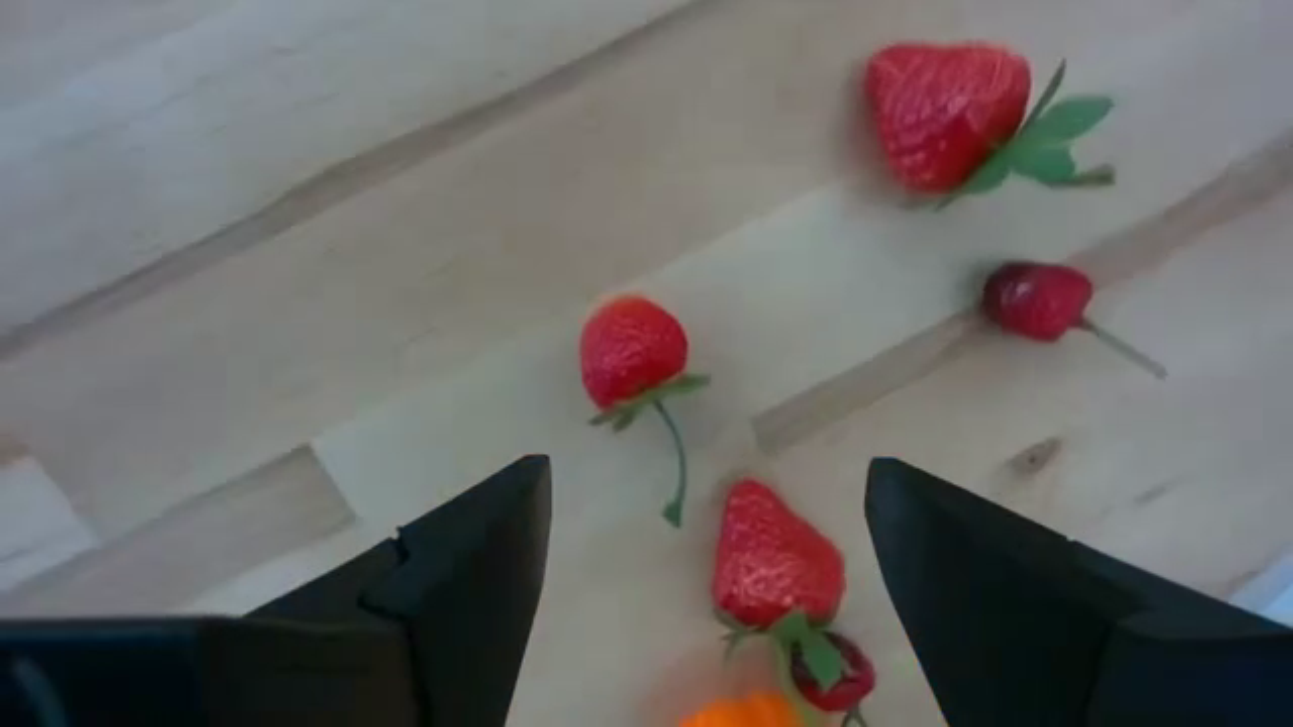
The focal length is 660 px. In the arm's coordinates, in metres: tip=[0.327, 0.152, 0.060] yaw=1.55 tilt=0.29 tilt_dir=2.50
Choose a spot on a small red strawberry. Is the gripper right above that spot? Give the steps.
Small red strawberry: at (778, 564)
Where the gripper would land: (657, 422)
Gap right in the image ~ 0.023 m
Gap up in the image ~ -0.028 m
Image right, in the arm's axes = (cos(yaw), sin(yaw)) = (cos(1.55), sin(1.55)) = (0.021, 1.000)
Image up, in the arm's axes = (-sin(yaw), cos(yaw)) = (-1.000, 0.021)
Move = gap right * image right + gap up * image up = 0.023 * (0.021, 1.000) + (-0.028) * (-1.000, 0.021) = (0.028, 0.022) m
Goal = tip + move = (0.327, 0.152) + (0.028, 0.022) = (0.355, 0.174) m
Length of the move = sqrt(0.028**2 + 0.022**2) = 0.036 m
Lined up (within 0.02 m)? 0.036 >= 0.02, so no
